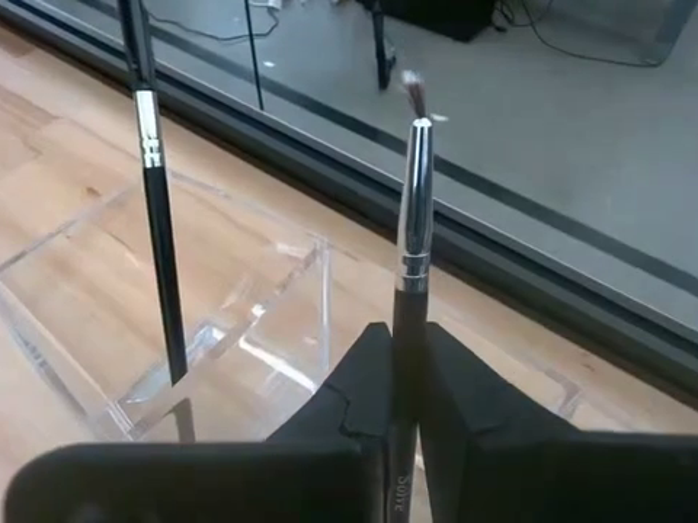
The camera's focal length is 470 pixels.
[request] how far behind the point at x=634, y=423, depth-wise, is the point at x=572, y=32? No need to be exact. Write numbers in words.
[reply] two hundred three centimetres
[request] what is distance of the holder located at x=242, y=314 to the camera
No need to be exact. Write numbers in words.
[reply] twenty centimetres
[request] The point at x=655, y=361 — depth? No need to be exact. Write numbers in words.
[reply] nineteen centimetres
[request] Which one's further back, the point at x=311, y=449 or the point at x=45, y=50?
[reply] the point at x=45, y=50
[request] Taking 40 centimetres as the threshold, is the point at x=313, y=355 beyond it from the camera?
[reply] nope
[request] How far does the point at x=134, y=146 lie from the point of view of this shot? No need to be exact. Write numbers in words.
[reply] twenty-seven centimetres
